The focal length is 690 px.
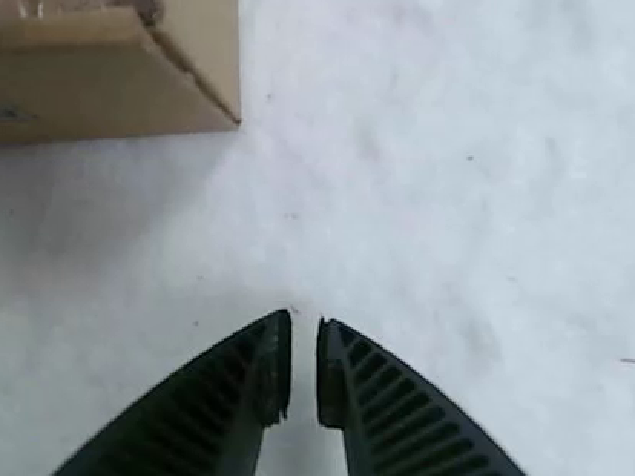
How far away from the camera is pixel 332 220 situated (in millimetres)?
170

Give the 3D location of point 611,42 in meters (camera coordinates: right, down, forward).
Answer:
(0.072, -0.048, 0.169)

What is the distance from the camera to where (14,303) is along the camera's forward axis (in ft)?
0.578

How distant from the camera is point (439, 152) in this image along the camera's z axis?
6.70 inches

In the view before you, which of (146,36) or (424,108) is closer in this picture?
(146,36)

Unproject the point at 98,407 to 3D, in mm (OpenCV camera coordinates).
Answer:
(-54, 42, 170)

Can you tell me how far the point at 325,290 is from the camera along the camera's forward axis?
6.63 inches

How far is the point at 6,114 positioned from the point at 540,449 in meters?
0.139

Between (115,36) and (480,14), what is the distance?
100 millimetres

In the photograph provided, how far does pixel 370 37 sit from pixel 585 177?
0.063 m

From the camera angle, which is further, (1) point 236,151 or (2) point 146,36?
(1) point 236,151

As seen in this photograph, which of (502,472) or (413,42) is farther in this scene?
(413,42)

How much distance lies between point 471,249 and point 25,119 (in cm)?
10.5

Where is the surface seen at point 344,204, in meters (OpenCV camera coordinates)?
(0.007, -0.008, 0.171)

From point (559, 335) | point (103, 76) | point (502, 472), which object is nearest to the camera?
point (502, 472)

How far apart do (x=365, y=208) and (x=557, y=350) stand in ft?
0.187

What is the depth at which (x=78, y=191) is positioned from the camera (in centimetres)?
17.7

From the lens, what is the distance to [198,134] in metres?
0.176

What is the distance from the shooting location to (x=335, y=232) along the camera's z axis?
170mm

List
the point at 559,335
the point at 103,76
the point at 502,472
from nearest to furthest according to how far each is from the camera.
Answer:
1. the point at 502,472
2. the point at 103,76
3. the point at 559,335

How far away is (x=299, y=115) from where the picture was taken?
0.174m

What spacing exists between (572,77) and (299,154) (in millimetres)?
69

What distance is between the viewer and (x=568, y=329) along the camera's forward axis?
0.532 ft
